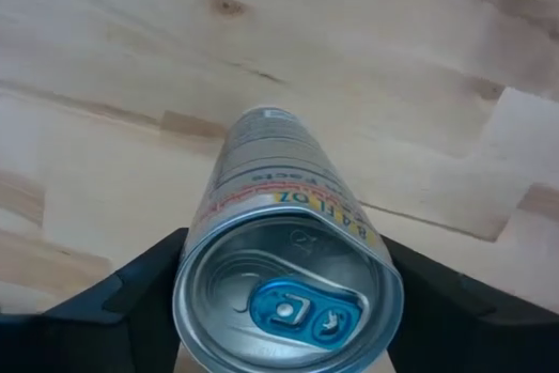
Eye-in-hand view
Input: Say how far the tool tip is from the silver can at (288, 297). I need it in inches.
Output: ~1.4 inches.
